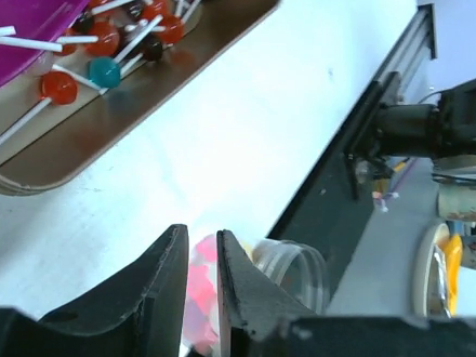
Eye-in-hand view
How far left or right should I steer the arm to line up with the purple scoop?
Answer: Probably 2.4 in to the left.
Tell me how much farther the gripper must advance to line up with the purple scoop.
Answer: 2.8 in or so.
